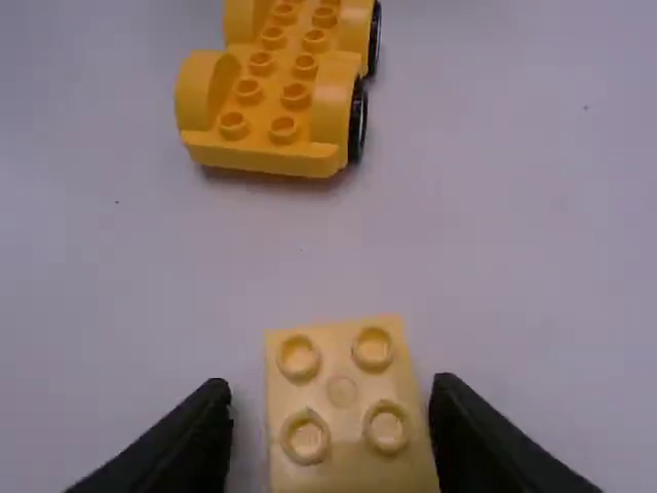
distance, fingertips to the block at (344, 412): 1 centimeter.
